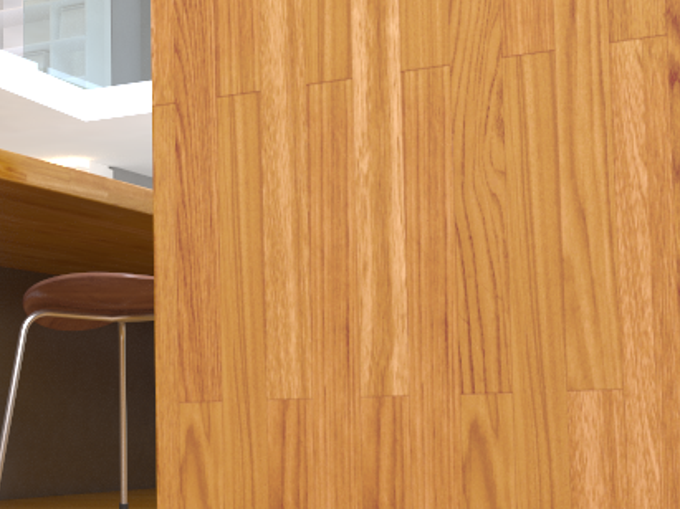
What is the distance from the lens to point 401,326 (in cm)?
67

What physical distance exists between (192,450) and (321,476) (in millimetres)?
70

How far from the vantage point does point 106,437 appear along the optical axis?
384cm

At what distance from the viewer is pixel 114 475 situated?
12.7ft

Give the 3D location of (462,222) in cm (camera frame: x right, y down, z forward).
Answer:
(5, -1, 67)

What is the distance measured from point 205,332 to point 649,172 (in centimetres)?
22

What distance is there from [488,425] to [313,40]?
0.20 metres

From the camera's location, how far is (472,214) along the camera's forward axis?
0.67m

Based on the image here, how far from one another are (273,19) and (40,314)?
175 centimetres

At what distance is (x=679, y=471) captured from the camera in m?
0.62

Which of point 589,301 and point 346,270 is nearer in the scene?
point 589,301

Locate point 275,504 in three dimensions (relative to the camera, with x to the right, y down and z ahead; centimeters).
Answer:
(-3, 12, 69)

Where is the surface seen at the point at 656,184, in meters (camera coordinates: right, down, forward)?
(0.13, -0.03, 0.63)

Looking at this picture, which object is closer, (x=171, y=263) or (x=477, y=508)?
(x=477, y=508)

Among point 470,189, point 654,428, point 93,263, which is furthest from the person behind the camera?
point 93,263

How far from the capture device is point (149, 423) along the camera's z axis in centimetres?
404

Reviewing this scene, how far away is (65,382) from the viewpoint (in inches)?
145

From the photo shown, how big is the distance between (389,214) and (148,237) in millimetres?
2386

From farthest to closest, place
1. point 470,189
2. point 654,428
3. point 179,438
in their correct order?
point 179,438
point 470,189
point 654,428

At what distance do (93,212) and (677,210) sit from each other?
213 centimetres

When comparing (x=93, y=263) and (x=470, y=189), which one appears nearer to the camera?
(x=470, y=189)

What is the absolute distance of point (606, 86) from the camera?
65 cm

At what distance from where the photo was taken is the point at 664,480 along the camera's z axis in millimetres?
620
